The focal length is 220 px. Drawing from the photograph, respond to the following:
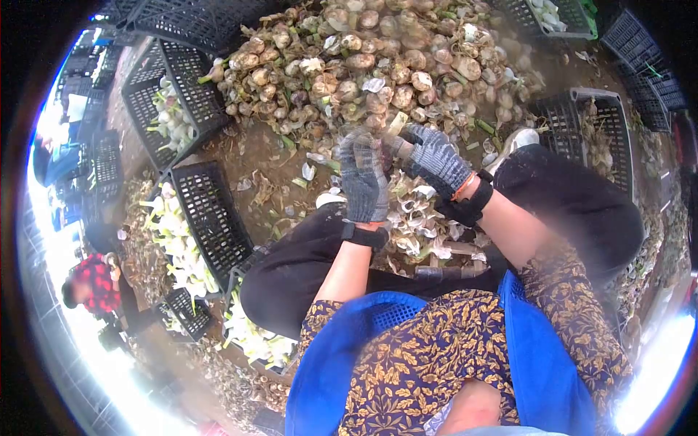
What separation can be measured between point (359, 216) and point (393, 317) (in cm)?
16.4

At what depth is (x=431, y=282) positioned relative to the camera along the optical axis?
454mm

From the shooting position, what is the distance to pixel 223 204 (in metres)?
0.71

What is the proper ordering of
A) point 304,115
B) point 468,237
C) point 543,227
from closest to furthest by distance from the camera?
point 543,227 < point 304,115 < point 468,237

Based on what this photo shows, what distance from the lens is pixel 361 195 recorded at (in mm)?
285

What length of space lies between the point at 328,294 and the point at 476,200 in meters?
0.23

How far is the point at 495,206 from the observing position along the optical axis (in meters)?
0.25

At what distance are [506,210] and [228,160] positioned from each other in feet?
2.76

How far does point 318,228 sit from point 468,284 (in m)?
0.36

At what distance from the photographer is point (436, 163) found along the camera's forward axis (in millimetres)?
255

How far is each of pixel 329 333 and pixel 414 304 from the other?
0.14 meters

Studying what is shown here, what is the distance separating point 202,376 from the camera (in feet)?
3.88

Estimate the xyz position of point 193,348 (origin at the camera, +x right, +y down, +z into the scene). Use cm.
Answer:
(-136.3, 98.9, 118.4)

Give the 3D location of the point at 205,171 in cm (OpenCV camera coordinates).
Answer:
(-64.3, -21.8, 72.0)

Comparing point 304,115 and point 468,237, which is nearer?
point 304,115

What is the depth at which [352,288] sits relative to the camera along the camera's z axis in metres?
0.30

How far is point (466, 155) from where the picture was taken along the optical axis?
55.9cm

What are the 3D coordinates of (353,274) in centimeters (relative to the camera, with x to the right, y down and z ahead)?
(-1.5, 6.6, 29.9)

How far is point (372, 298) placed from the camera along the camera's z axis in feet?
1.01

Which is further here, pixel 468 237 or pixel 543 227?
pixel 468 237

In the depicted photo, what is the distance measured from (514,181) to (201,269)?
88.4 centimetres

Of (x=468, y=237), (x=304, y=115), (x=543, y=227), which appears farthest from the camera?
(x=468, y=237)
